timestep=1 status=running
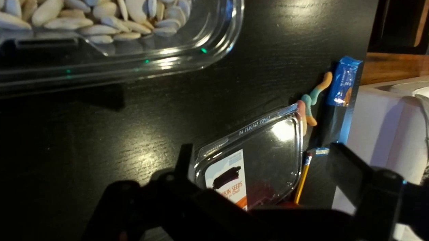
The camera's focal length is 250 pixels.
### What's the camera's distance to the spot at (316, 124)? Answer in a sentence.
The range from the camera to the spot at (316, 124) is 33.4 cm.

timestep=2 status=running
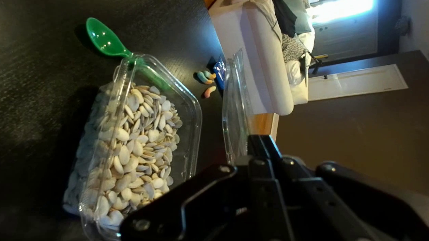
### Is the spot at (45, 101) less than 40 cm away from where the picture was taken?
yep

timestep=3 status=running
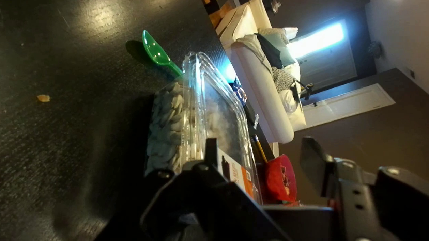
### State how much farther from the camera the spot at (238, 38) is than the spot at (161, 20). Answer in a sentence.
The front-to-back separation from the spot at (161, 20) back to the spot at (238, 38) is 168.2 cm.

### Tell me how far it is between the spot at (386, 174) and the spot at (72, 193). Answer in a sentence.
The Euclidean distance from the spot at (386, 174) to the spot at (72, 193) measures 18.7 cm.

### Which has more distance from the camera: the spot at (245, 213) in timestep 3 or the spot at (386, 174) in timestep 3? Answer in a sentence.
Of the spot at (386, 174) in timestep 3 and the spot at (245, 213) in timestep 3, the one sitting further away is the spot at (386, 174) in timestep 3.

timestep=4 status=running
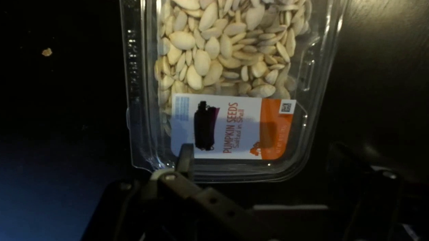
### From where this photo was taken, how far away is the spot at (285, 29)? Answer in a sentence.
The spot at (285, 29) has a depth from the camera of 19.3 cm.

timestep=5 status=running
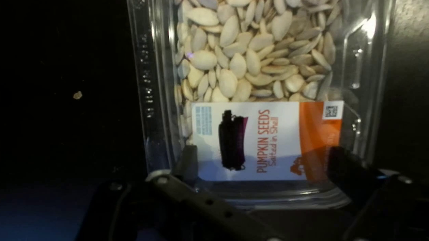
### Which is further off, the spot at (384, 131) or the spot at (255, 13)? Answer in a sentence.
Of the spot at (384, 131) and the spot at (255, 13), the one farther from the camera is the spot at (384, 131).

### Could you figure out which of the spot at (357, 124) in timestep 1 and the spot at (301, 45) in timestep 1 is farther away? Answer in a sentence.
Seen from the camera, of the spot at (357, 124) in timestep 1 and the spot at (301, 45) in timestep 1 the further one is the spot at (357, 124) in timestep 1.

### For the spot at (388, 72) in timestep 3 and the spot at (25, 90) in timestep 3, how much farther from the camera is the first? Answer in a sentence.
The extra depth of the spot at (388, 72) in timestep 3 over the spot at (25, 90) in timestep 3 is 458.4 cm.

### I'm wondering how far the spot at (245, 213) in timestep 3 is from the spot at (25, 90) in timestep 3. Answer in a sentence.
The distance separating the spot at (25, 90) in timestep 3 and the spot at (245, 213) in timestep 3 is roughly 16.5 cm.

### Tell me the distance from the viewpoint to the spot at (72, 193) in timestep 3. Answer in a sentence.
In camera coordinates, the spot at (72, 193) in timestep 3 has a depth of 17.1 cm.

